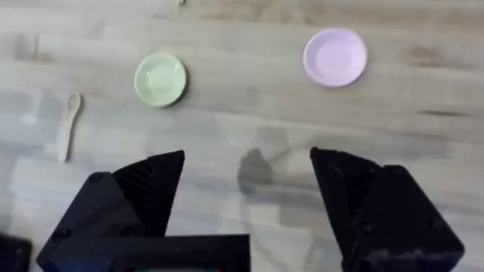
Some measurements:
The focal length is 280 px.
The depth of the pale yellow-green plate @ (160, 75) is 40.5 cm.
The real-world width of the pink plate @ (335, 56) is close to 7.9 cm.
